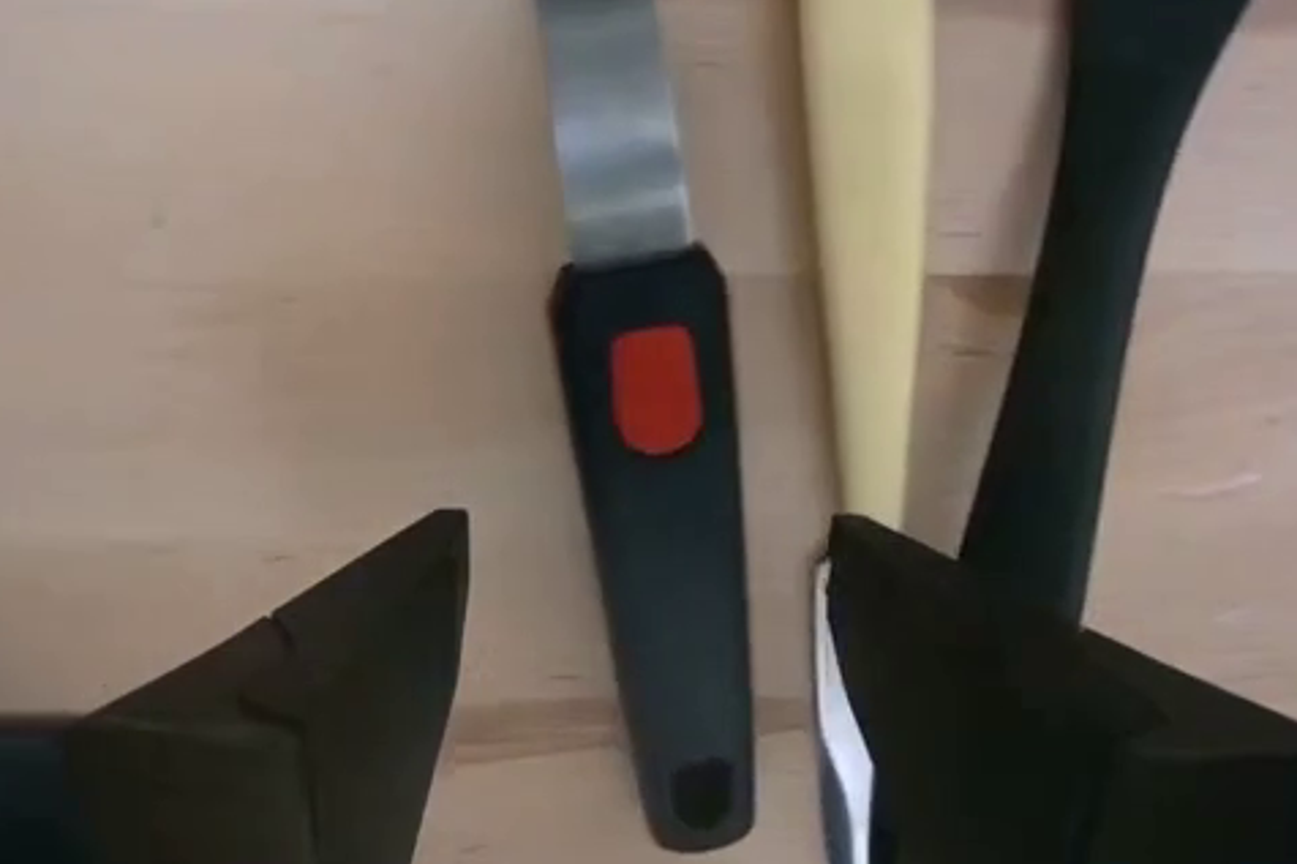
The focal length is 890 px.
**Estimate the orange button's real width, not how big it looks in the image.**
I'd estimate 0.013 metres.

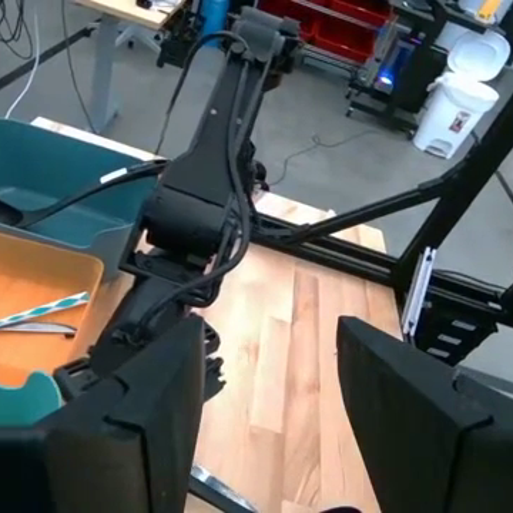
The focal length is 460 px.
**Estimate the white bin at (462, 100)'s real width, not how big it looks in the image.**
I'd estimate 0.401 metres.

